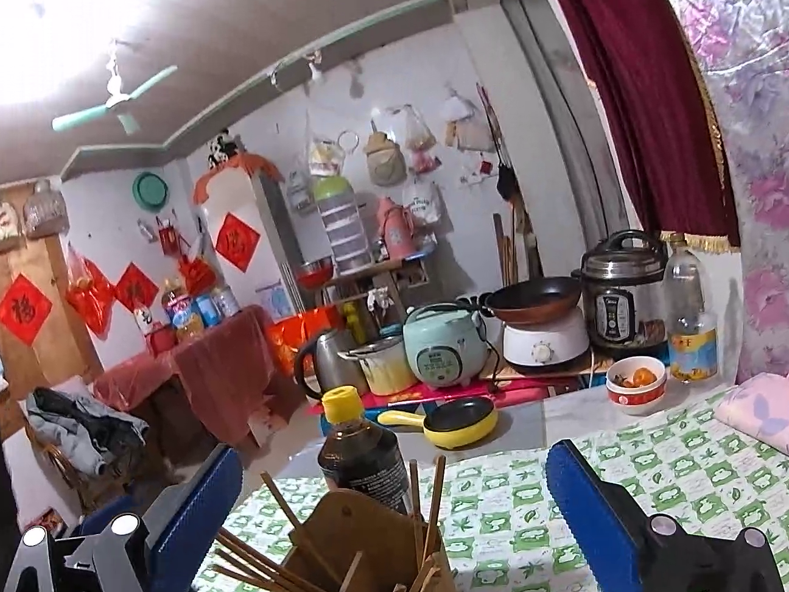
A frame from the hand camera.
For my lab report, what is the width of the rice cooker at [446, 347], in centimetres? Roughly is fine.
About 21 cm.
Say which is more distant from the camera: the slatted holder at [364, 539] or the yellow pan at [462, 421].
That's the yellow pan.
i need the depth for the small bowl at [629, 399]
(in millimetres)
It's 549 mm away.
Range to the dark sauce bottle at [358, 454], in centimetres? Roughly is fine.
The depth is 30 cm.
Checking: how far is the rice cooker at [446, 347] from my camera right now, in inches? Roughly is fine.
36 in, roughly.
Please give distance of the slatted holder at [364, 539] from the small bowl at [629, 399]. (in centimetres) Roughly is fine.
51 cm or so.
